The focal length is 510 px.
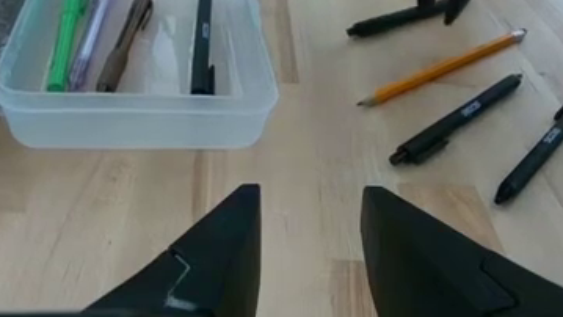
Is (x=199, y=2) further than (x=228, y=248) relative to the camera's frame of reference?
Yes

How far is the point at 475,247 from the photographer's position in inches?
3.05

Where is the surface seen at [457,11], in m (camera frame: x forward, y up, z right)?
(0.362, 0.106, 0.126)

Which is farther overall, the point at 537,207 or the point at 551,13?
the point at 551,13

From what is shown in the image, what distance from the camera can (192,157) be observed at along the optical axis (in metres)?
0.273

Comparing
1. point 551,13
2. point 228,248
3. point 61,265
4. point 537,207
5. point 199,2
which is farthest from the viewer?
point 551,13

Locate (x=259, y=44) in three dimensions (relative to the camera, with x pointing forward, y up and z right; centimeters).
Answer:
(28.8, 6.6, -1.3)

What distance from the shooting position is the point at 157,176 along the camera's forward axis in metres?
0.260

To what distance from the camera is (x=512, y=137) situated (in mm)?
324

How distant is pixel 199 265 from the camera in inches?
2.75

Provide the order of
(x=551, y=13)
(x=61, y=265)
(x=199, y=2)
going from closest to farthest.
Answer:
(x=61, y=265)
(x=199, y=2)
(x=551, y=13)

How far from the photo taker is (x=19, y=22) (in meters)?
0.254

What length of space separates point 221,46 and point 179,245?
283 mm

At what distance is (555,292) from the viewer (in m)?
0.065

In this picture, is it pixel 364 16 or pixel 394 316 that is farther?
pixel 364 16

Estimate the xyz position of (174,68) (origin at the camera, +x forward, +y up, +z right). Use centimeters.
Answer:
(32.2, 5.8, -6.9)

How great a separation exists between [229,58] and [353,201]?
0.431ft

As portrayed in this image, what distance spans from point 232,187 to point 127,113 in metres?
0.064

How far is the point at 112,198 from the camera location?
0.809 feet

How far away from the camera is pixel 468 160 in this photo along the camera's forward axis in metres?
0.302

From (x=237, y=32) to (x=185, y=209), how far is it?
14.1 cm

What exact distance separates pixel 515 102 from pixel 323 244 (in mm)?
194

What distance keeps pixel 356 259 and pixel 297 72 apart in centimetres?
14.9
